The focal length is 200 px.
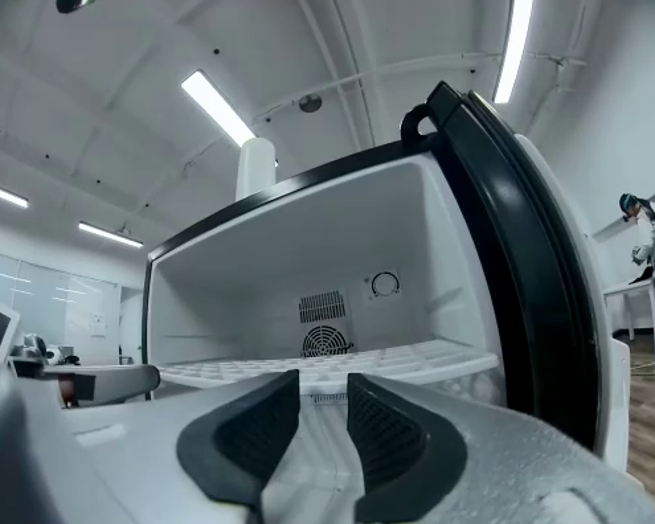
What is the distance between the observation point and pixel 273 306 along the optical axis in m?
0.38

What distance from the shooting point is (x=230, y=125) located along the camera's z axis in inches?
54.24

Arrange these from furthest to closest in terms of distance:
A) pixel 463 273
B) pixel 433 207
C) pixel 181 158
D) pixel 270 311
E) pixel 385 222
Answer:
pixel 181 158, pixel 270 311, pixel 385 222, pixel 433 207, pixel 463 273

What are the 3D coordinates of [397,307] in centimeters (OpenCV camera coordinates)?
(11.4, 7.3, 30.8)

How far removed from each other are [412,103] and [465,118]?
2.64 metres

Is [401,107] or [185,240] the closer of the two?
[185,240]

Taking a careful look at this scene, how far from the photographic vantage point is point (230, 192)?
2857mm

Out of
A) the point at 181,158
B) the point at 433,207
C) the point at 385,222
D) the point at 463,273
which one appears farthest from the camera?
the point at 181,158

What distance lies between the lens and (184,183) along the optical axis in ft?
8.19

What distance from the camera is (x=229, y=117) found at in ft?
4.31

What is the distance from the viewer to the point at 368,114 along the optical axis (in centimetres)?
198.6

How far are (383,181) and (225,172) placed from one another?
3027mm

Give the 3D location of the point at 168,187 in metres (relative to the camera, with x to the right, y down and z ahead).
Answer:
(-2.400, -1.175, 2.478)

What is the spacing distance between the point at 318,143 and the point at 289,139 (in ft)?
1.22

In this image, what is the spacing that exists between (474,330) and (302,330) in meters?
0.29

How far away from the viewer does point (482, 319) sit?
0.337 feet

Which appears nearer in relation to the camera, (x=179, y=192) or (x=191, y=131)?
(x=191, y=131)

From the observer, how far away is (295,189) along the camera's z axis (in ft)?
0.58

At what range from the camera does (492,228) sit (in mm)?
97

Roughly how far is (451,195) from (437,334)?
16.4 centimetres

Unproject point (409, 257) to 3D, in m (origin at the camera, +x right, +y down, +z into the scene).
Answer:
(0.123, -0.008, 0.289)

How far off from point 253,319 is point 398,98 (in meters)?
2.60
